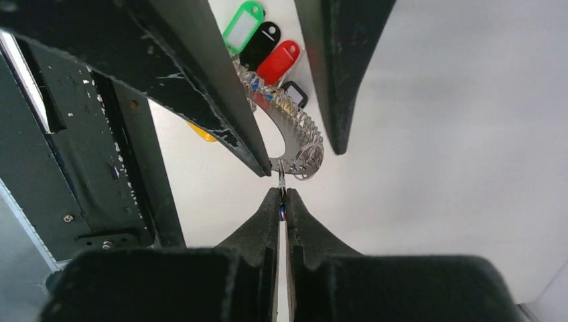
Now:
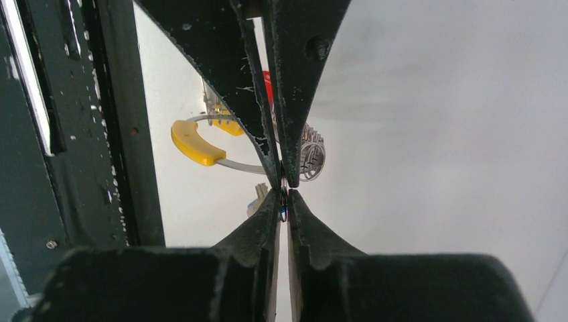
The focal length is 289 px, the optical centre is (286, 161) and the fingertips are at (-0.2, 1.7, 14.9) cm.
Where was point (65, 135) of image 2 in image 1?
[62, 112]
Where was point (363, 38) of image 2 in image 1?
out of view
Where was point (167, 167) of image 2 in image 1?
[170, 141]
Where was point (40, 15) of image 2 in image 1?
out of view
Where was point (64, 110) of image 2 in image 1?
[56, 86]
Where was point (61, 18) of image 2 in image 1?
out of view
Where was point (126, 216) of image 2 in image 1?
[136, 190]
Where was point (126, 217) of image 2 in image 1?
[137, 191]
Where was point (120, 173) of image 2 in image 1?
[125, 148]
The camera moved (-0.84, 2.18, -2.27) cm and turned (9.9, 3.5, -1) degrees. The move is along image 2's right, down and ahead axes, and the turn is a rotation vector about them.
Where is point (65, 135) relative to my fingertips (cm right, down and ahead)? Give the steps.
Same point in image 1: (62, 112)
Lens distortion: small
Corrected for the turn = (62, 112) rotated by (-9.9, -3.5, 1) degrees = (37, 157)
Parallax in x = 37 - 65 = -28 px
Pixels from centre = 37 - 286 = -249 px
Depth = (focal length * move right - pixels from centre * move ahead) / parallax = (289 * (-0.84) - (-249) * (-2.27)) / (-28) = (-242.76 - 565.23) / (-28) = -807.99 / (-28) = 28.9 cm
Right of the camera: about -22.4 cm
Down from the camera: about -2.6 cm
Offset = (right, down, depth) - fingertips = (-22.4, -2.6, 28.9) - (-0.2, 1.7, 14.9) = (-22.2, -4.3, 14.0) cm
Between the fingers? no
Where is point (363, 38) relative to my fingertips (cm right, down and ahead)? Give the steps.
Same point in image 1: out of view, so can't triangulate
Depth: about 31.0 cm
Right of the camera = (x - centre x) * depth / focal length = (363 - 286) * 31.0 / 289 = 8.3 cm
Down from the camera = (y - centre y) * depth / focal length = (38 - 161) * 31.0 / 289 = -13.2 cm
Offset = (right, down, depth) - fingertips = (8.3, -13.2, 31.0) - (-0.2, 1.7, 14.9) = (8.5, -14.9, 16.1) cm
Between the fingers? no
